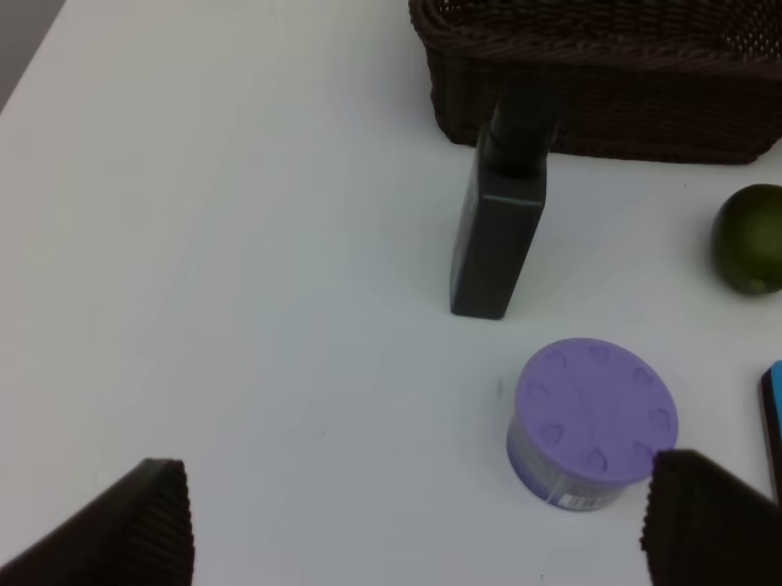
(1) Relative to the gripper, how far over to the left or right is the tub near x=595, y=421 (m)?
Solution: It comes to 0.090 m to the right.
(2) Gripper-frame vertical error to the dark basket near x=587, y=99 (m)?
Solution: Just 0.005 m up.
(3) How far must the arm move sideways so the gripper is aligned with the dark basket near x=587, y=99 (m)?
Solution: 0.119 m to the right, approximately.
